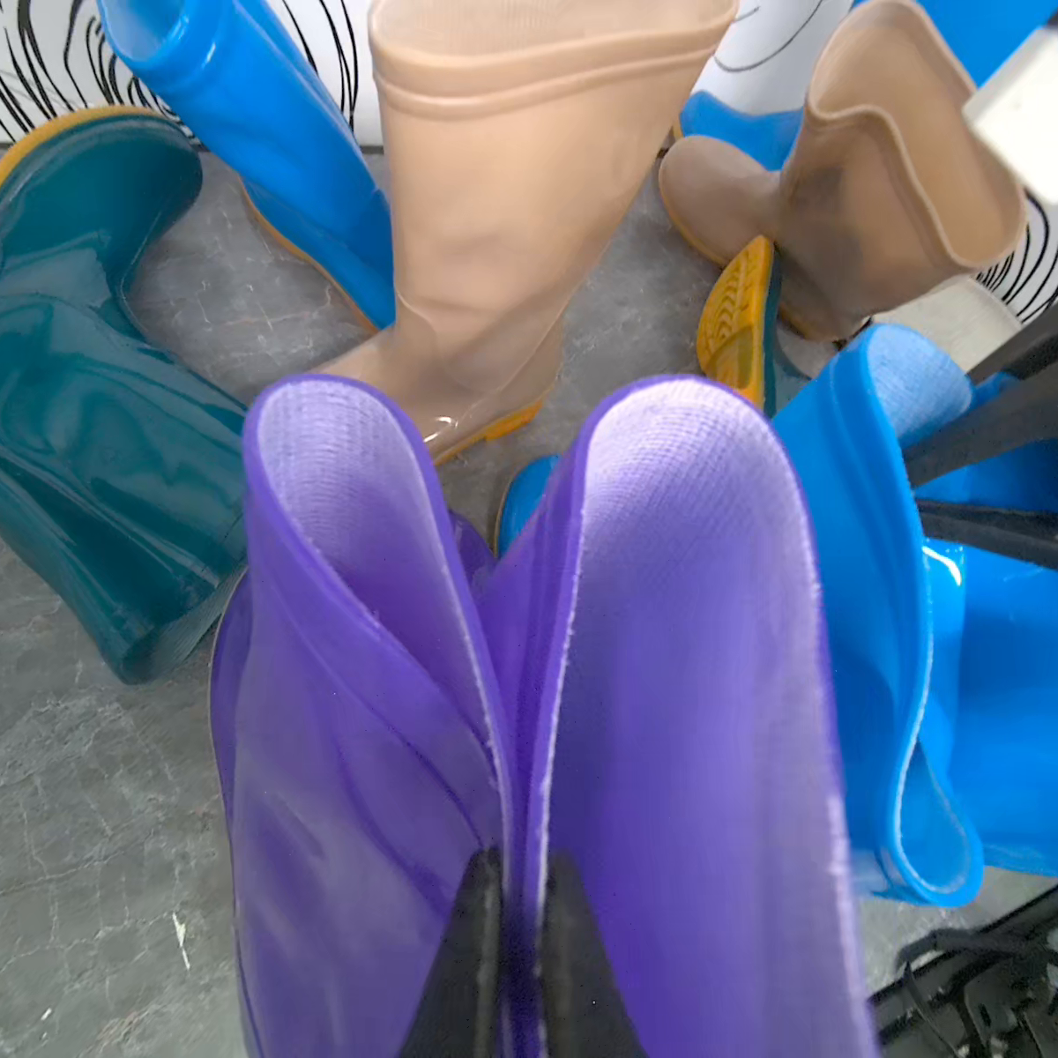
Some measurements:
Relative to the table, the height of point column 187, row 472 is 5.1 cm.
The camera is 38.6 cm above the table.
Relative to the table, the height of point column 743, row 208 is 6.5 cm.
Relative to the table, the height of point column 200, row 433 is 5.7 cm.
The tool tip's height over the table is 28.2 cm.
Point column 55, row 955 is 0.0 cm above the table.
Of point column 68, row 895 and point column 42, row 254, point column 68, row 895 is lower.
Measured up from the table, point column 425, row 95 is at 25.5 cm.
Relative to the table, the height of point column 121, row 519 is 4.5 cm.
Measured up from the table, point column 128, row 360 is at 6.1 cm.
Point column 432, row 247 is 19.0 cm above the table.
